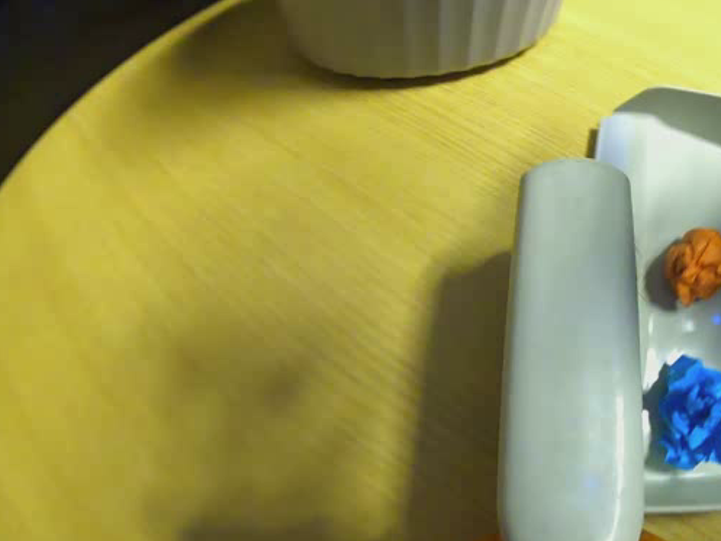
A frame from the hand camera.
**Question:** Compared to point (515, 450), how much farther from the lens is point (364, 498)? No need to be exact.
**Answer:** About 67 mm.

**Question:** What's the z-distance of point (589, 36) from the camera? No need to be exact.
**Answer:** Somewhere near 249 mm.

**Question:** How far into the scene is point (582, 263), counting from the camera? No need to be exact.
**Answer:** Estimated at 112 mm.

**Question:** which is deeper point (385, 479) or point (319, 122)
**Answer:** Point (319, 122), by depth.

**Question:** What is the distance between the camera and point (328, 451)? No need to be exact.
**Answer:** 175 mm.

